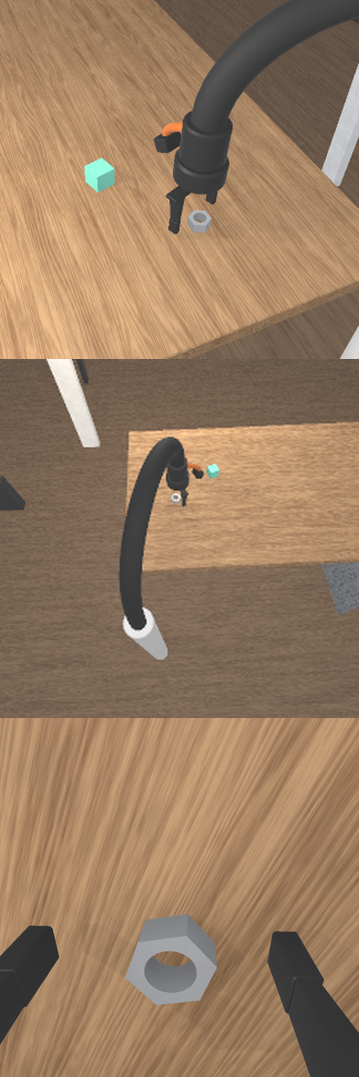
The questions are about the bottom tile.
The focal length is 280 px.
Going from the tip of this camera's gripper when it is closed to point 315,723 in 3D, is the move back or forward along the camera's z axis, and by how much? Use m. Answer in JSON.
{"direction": "back", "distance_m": 0.021}

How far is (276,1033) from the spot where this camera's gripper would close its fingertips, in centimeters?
8.7

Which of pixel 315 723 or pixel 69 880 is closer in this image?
pixel 315 723

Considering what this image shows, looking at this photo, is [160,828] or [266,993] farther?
[266,993]

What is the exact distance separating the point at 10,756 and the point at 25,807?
1.7 centimetres

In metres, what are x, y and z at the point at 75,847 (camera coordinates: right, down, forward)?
(-0.040, -0.019, 0.111)

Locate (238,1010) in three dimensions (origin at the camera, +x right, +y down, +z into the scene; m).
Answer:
(0.030, 0.057, 0.142)

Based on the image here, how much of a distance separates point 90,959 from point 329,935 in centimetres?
10.8

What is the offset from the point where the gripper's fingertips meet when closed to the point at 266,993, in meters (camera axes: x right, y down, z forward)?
(0.049, 0.028, 0.027)

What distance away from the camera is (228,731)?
0.091 metres

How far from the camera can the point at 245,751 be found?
9.3 centimetres

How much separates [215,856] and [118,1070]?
0.458 ft

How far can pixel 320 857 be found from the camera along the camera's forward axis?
0.106 m

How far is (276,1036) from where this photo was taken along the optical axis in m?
0.149

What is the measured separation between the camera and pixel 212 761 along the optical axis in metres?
0.095

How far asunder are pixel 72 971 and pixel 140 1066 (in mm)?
74

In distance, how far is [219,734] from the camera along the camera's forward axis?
0.091 m

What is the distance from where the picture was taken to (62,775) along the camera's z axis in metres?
0.100

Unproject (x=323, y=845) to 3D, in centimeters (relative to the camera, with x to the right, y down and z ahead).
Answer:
(5.4, -1.9, 10.4)

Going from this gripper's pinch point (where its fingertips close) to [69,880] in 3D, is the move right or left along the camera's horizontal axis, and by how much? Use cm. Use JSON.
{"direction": "left", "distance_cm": 3.8}

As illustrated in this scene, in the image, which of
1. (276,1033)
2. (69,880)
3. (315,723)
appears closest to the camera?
(315,723)

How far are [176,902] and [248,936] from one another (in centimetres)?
3.5

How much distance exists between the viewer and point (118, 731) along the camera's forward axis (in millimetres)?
93

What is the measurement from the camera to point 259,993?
0.449ft

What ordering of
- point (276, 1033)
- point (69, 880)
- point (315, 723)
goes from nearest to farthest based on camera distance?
point (315, 723) < point (69, 880) < point (276, 1033)
